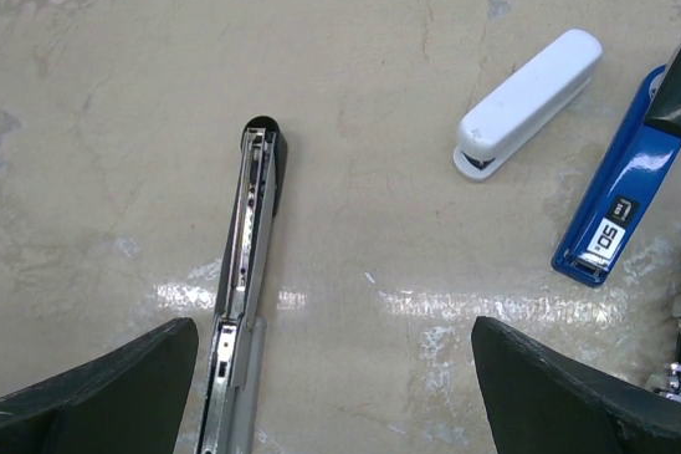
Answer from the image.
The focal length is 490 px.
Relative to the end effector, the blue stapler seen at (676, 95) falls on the right.
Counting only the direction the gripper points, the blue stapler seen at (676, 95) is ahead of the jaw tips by 153 mm.
